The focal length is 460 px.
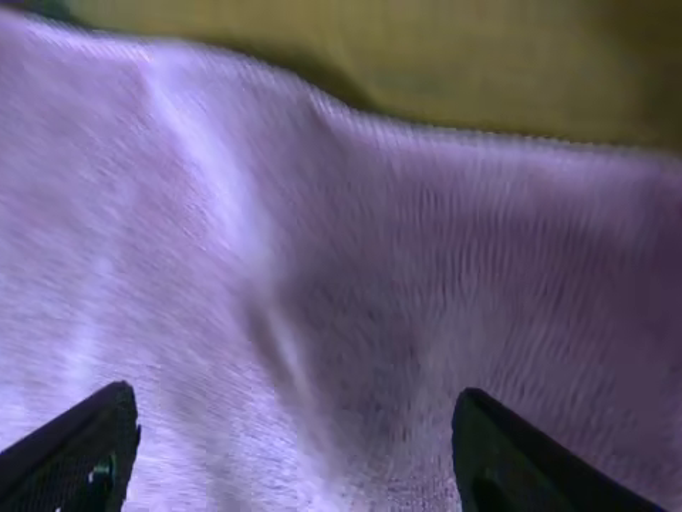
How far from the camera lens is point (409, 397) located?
123 millimetres

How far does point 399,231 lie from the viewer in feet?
0.41

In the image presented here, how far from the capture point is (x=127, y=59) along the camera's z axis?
0.447 ft

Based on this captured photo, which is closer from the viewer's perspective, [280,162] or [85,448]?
[85,448]

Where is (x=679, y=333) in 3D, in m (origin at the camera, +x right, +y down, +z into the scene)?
(0.079, 0.018, 0.116)

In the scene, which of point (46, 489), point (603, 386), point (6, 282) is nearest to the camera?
point (46, 489)

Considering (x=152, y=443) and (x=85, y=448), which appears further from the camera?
(x=152, y=443)

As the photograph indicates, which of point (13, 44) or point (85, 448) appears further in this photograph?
point (13, 44)

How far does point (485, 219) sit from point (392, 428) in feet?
0.20

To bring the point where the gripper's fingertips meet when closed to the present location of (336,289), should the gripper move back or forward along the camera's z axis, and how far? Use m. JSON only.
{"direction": "forward", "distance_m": 0.032}

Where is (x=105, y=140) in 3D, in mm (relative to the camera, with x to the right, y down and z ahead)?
(-74, -36, 137)

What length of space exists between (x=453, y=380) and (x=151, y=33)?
134 mm

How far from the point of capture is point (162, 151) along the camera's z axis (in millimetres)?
134

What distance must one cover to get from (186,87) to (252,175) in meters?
0.03

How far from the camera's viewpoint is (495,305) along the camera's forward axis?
0.12 m

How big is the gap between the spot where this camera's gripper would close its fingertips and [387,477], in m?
0.04

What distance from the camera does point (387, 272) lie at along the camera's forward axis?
12.5 cm

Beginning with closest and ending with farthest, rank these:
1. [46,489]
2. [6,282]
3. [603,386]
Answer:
[46,489]
[603,386]
[6,282]

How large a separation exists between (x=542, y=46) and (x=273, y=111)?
71 mm

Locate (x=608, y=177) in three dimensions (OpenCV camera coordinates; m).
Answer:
(0.065, -0.019, 0.118)

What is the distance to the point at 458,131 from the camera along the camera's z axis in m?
0.12

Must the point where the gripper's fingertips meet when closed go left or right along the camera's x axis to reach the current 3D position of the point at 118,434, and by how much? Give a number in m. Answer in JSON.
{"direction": "left", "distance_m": 0.031}

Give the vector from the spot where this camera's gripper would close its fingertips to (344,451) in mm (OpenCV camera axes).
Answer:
(11, 18, 30)

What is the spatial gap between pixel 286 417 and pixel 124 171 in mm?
88

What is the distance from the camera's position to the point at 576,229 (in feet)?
0.39

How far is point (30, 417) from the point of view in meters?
0.14
